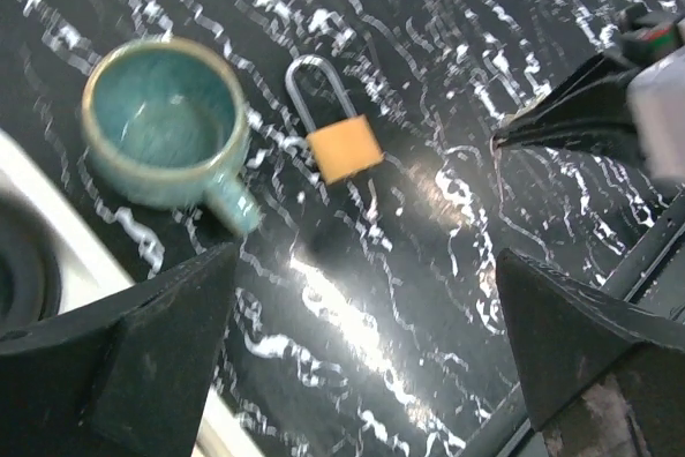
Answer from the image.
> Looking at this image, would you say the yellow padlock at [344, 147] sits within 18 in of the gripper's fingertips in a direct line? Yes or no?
Yes
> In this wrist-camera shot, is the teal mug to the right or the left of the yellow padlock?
Left
